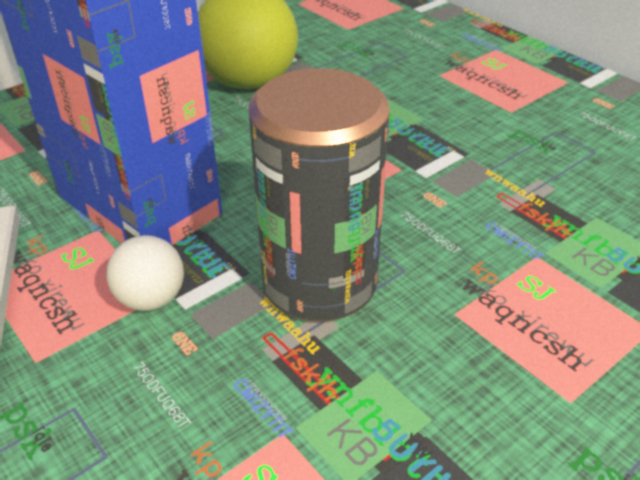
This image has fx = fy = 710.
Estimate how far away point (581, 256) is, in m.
0.426
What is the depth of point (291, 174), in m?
0.320
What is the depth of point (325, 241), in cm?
34.3
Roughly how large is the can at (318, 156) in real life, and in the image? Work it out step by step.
True span ≈ 13.2 cm
Endpoints: (318, 68), (318, 321)
Span in the image = 321 - 68 = 253 px
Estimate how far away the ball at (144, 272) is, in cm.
37.4
